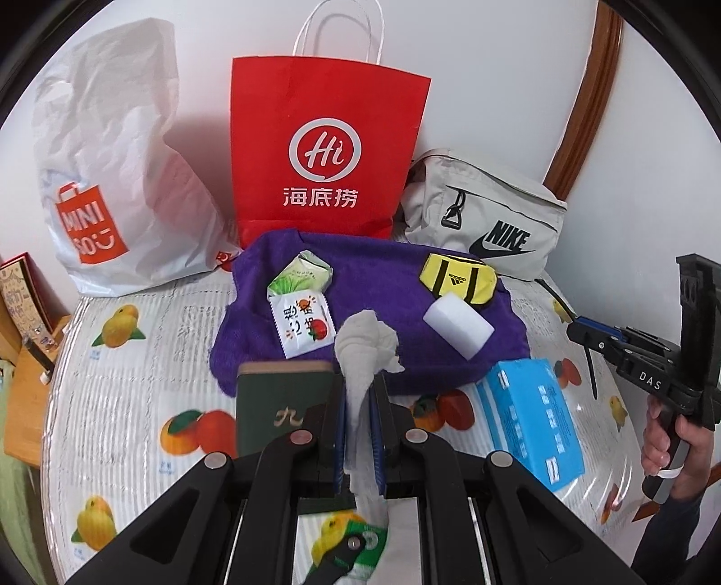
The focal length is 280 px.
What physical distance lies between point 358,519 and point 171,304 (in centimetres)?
31.6

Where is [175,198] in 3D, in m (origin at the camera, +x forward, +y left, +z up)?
(0.232, 0.194, 0.122)

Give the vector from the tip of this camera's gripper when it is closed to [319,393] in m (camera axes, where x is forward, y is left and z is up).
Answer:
(0.070, 0.027, -0.026)

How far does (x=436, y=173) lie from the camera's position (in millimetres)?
379

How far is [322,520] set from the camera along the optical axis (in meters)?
0.185

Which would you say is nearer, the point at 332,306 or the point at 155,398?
the point at 155,398

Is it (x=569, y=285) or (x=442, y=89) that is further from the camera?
(x=569, y=285)

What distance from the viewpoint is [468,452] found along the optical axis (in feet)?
0.810

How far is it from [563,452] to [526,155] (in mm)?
614

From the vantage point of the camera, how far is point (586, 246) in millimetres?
500

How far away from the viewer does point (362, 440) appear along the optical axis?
10.8 cm

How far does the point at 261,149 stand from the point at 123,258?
20.0 centimetres

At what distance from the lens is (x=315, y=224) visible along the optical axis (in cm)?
36.4

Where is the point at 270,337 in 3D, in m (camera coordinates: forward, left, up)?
(0.265, 0.084, -0.024)

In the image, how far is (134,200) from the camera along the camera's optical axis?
181 millimetres

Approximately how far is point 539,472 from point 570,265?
609 millimetres

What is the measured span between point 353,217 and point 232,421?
294 millimetres

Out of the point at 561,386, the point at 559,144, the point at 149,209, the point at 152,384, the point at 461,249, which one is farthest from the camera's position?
the point at 559,144

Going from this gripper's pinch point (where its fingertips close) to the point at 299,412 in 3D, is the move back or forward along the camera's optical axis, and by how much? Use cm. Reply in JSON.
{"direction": "forward", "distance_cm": 5.7}

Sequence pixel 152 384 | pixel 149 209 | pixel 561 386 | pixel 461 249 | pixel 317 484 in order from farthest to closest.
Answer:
pixel 461 249, pixel 561 386, pixel 152 384, pixel 149 209, pixel 317 484

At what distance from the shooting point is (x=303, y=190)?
0.319 m

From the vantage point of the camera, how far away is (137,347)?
24.3 centimetres

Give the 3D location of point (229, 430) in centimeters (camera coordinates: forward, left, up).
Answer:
(22.0, 11.7, -10.9)

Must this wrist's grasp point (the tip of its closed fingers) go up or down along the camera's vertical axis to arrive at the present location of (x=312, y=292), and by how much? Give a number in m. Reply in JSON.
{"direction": "up", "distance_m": 0.057}

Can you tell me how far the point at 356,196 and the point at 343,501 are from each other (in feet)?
1.097

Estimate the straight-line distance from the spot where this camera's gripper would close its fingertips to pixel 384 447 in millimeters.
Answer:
59
